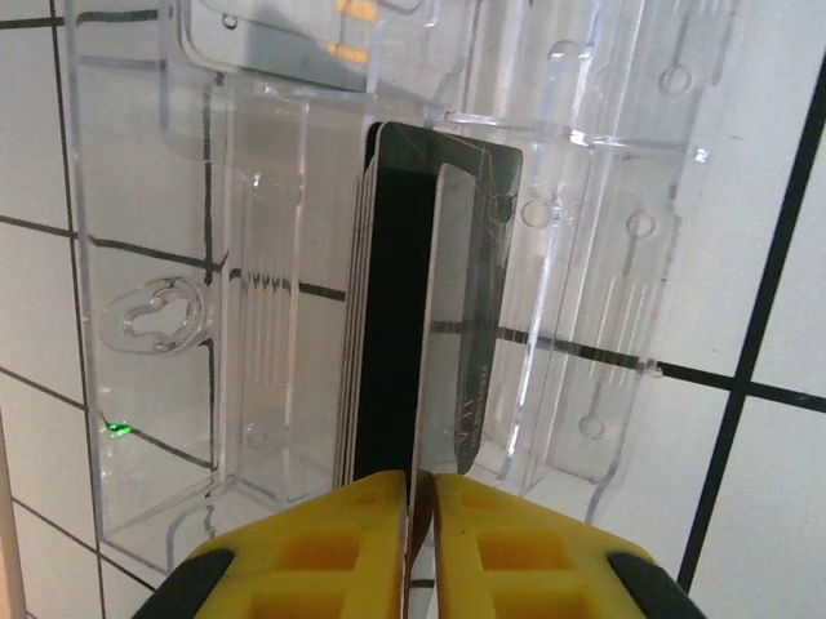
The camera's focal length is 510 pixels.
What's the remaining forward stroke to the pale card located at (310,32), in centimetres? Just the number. 13
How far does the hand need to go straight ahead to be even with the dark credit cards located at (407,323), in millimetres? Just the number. 8
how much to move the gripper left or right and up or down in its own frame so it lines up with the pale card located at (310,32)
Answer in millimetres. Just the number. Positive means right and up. (-37, 81)
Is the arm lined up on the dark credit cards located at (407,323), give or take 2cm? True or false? false
